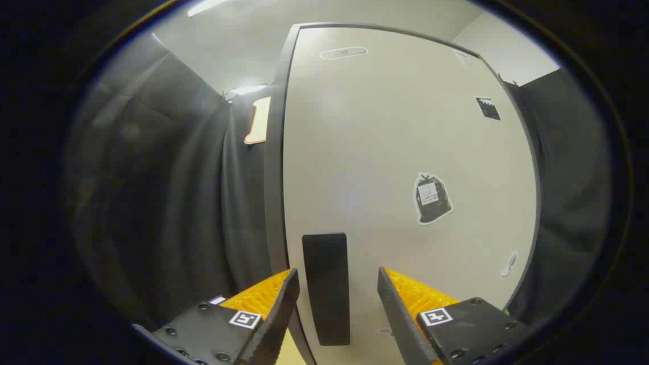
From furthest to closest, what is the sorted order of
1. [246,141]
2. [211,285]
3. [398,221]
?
1. [246,141]
2. [211,285]
3. [398,221]

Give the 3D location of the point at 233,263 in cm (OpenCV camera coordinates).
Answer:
(-43.5, 41.5, 71.2)

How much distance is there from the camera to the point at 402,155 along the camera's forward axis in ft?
0.598

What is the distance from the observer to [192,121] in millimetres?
660

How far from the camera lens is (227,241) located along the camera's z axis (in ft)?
2.410

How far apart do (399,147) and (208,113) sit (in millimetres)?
977

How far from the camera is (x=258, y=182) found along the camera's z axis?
82.8 cm

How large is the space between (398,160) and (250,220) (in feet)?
2.460

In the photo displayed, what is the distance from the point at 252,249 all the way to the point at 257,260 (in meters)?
0.062

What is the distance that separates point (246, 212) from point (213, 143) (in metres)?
0.435

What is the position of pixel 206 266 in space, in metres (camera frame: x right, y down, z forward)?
(-0.513, 0.386, 0.593)

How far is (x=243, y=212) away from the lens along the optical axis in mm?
773

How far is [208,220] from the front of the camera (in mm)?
688

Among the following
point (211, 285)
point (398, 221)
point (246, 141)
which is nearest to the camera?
point (398, 221)

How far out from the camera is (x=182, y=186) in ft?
1.931

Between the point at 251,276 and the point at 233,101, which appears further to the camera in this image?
the point at 233,101

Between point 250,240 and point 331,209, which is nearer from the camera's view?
point 331,209

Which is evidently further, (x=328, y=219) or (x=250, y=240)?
(x=250, y=240)

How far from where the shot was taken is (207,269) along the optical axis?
1.928 feet

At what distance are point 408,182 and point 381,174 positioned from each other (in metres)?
0.030

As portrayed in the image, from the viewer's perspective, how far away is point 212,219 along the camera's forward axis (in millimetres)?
711

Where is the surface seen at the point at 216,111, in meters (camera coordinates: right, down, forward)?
(-0.599, -0.456, 0.830)

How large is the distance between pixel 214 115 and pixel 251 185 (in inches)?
19.70
